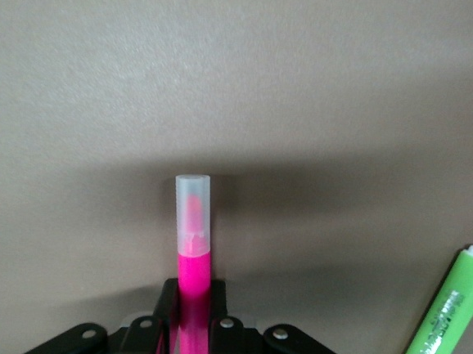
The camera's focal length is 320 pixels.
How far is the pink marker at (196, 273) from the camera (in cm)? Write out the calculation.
Actual span ≈ 1.4 cm
Opposite edges: (178, 274), (210, 273)
Apparent span = √((210 - 178)² + (274 - 273)²) = 32 px
Depth = focal length · actual span / apparent span = 320 · 1.4 / 32 = 14.0 cm
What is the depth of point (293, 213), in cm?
14.9
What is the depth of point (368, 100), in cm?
14.2
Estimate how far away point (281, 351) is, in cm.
10.1
